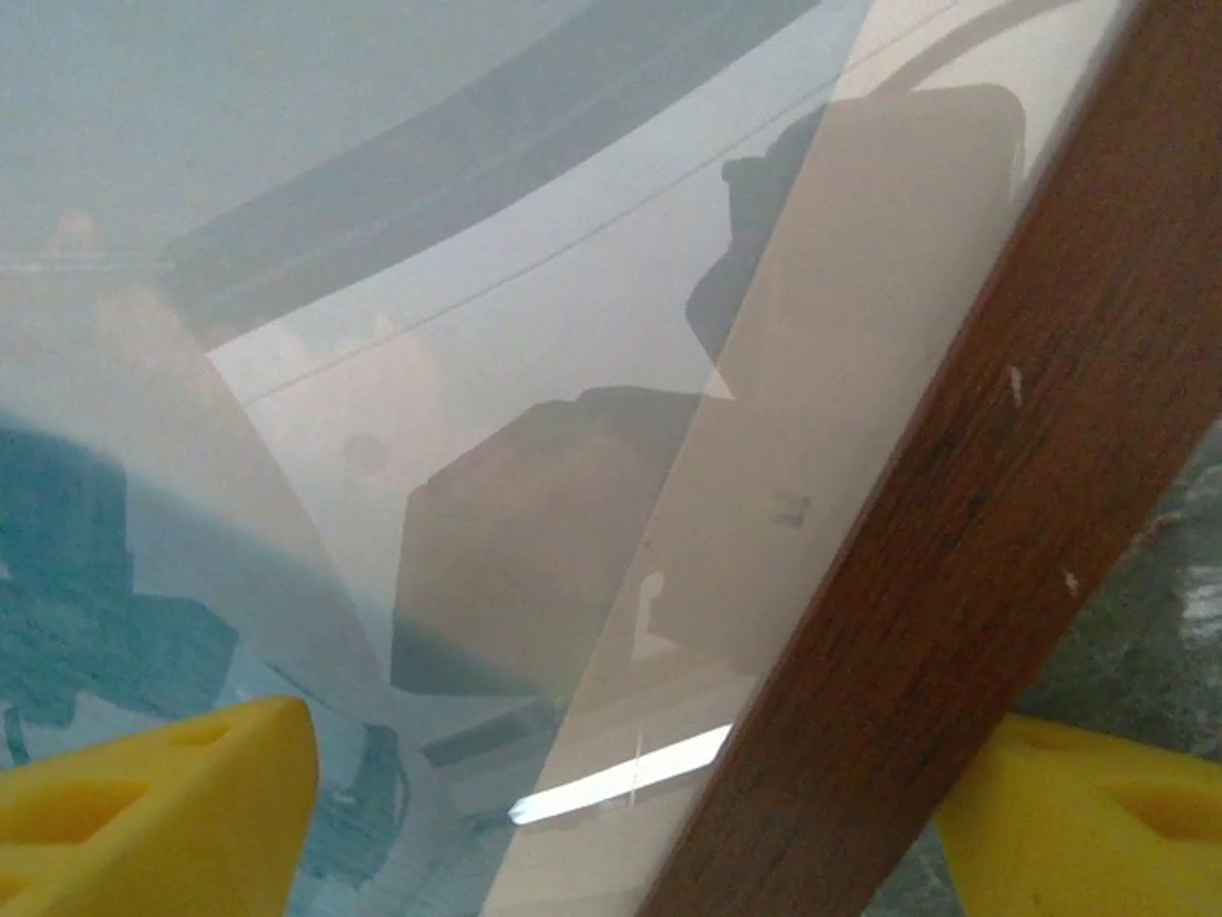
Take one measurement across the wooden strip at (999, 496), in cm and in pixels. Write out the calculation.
True size ≈ 2.3 cm
Endpoints: (904, 443), (1114, 561)
Size in pixels = √((1114 - 904)² + (561 - 443)²) = 241 px
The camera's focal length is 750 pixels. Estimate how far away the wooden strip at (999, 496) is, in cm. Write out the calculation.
Depth = focal length × true size / size in pixels = 750 × 2.3 / 241 = 7.2 cm
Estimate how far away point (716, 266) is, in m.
0.084
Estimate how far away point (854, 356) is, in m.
0.082
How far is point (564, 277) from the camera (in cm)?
8.9
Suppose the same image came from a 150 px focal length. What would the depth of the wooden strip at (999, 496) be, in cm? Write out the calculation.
Depth = focal length × true size / size in pixels = 150 × 2.3 / 241 = 1.4 cm
